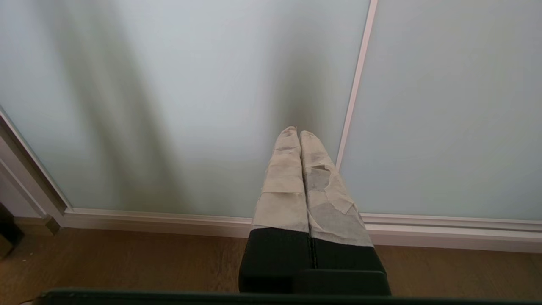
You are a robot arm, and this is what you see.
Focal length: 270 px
### What is the distance between the camera and pixel column 117, row 99 (m)?
0.575 meters

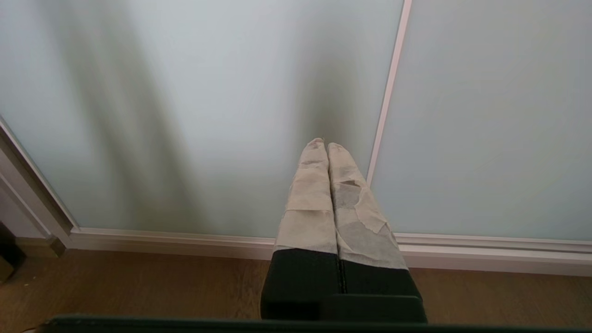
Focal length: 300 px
### What is the distance between the camera and the bottom rail located at column 185, row 241 (m)?
0.826 meters

